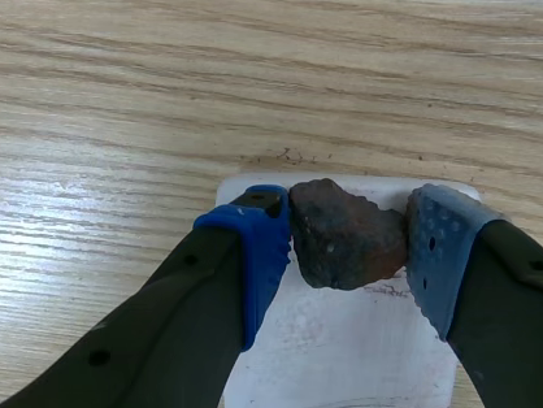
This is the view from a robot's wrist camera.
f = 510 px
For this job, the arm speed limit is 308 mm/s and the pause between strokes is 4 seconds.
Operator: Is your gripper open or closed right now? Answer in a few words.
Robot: Closed on an object
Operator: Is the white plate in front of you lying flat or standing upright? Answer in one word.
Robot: Flat
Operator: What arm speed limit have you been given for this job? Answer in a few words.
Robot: 308 mm/s
Operator: Looking at this photo, what's the depth of the rough reddish-brown mineral at (346, 233)?
Robot: 124 mm
Operator: Pixel (40, 259) is it farther from camera than pixel (429, 230)? (Y/N)
Robot: Y
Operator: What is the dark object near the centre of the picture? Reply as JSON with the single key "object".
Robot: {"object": "rock"}
Operator: The rough reddish-brown mineral at (346, 233) is how far from the white streak plate at (337, 404)?
Robot: 45 mm
